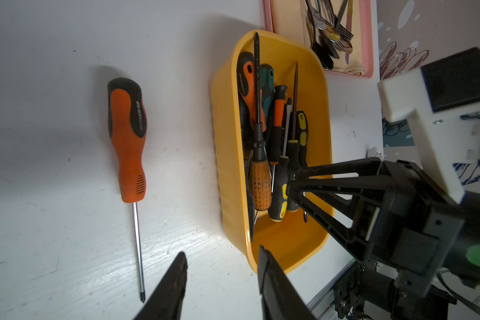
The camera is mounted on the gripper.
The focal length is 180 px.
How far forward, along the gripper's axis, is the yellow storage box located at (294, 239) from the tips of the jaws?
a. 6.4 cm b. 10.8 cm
b
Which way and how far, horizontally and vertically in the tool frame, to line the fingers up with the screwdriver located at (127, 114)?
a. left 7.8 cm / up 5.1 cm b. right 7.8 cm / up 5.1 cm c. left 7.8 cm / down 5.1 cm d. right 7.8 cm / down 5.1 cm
a
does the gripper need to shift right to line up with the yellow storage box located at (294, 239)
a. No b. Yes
b
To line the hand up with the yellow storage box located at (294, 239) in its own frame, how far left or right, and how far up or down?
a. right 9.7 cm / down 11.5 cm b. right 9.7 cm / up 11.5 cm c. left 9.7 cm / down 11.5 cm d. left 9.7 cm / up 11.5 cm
a
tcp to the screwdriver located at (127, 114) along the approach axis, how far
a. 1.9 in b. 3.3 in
b
